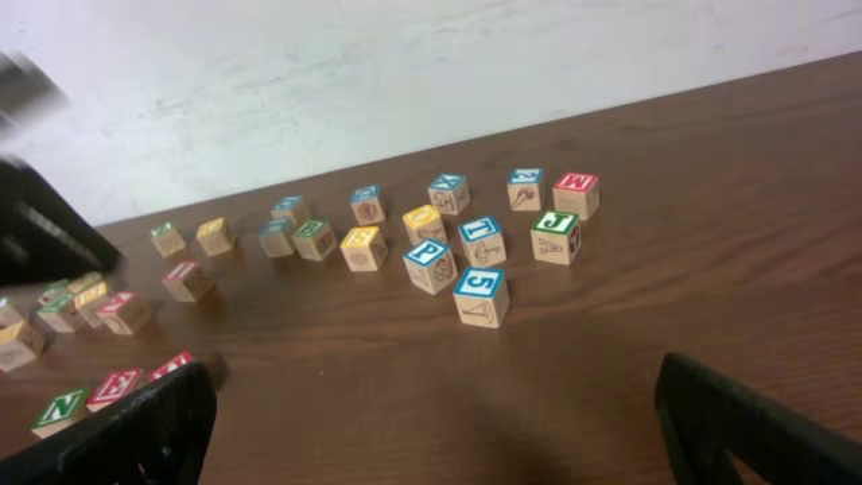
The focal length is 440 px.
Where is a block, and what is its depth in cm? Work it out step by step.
Position in the image: (480, 290)
Edge pixels: (481, 268), (481, 325)
Size in pixels = 325 - 268 = 57 px
True size ≈ 4.0 cm
Distance from the camera = focal length · true size / size in pixels = 440 · 4.0 / 57 = 30.9 cm
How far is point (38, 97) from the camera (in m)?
0.25
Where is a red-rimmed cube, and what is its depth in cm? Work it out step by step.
Position in the image: (575, 189)
Edge pixels: (554, 196), (598, 196)
Size in pixels = 598 - 554 = 44 px
True size ≈ 3.8 cm
Distance from the camera = focal length · true size / size in pixels = 440 · 3.8 / 44 = 38.0 cm
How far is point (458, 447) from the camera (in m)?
0.25
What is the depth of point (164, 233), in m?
0.53
